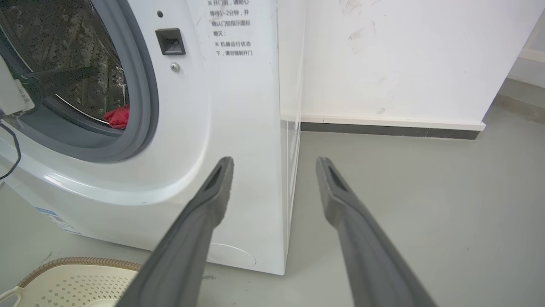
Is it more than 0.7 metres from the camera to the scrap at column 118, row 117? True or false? false
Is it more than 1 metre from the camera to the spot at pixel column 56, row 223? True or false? false
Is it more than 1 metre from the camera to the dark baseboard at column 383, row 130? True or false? false
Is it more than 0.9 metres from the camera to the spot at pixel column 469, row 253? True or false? false
